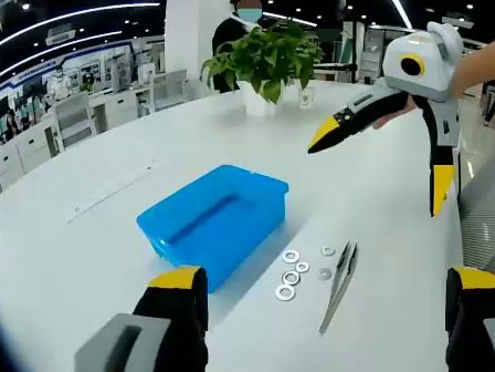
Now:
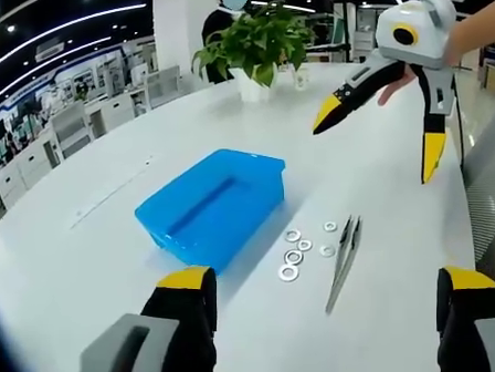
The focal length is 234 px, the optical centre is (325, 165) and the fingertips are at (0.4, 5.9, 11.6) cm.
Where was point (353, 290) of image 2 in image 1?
[348, 312]
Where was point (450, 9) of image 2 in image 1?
[457, 43]
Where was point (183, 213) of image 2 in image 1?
[184, 224]
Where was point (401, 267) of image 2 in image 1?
[395, 294]
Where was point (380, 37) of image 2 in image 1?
[387, 66]
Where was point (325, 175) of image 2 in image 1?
[325, 198]
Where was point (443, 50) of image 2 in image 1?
[449, 83]
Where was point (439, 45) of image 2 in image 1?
[445, 78]
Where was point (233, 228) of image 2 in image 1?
[234, 245]
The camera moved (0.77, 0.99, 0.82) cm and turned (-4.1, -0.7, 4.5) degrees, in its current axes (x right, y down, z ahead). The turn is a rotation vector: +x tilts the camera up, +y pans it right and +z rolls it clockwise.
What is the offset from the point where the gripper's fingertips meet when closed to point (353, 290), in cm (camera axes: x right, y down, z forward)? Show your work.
Same point in image 1: (348, 312)
Lens distortion: too large to triangulate
Depth by eye ≈ 18.6 cm
Right of the camera ≈ 2.5 cm
Down from the camera ≈ 11.1 cm
From the fingertips = (right, down, depth) − fingertips = (2.5, 11.1, 18.6) − (0.4, 5.9, 11.6) = (2.1, 5.2, 7.0) cm
Would closing now pinch that exact spot? no
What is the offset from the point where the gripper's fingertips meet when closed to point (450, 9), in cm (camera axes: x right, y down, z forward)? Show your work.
Same point in image 1: (457, 43)
Lens distortion: too large to triangulate
Depth by eye ≈ 16.9 cm
Right of the camera ≈ 12.4 cm
Down from the camera ≈ -15.5 cm
From the fingertips = (right, down, depth) − fingertips = (12.4, -15.5, 16.9) − (0.4, 5.9, 11.6) = (12.0, -21.4, 5.3) cm
Would closing now pinch that exact spot? no
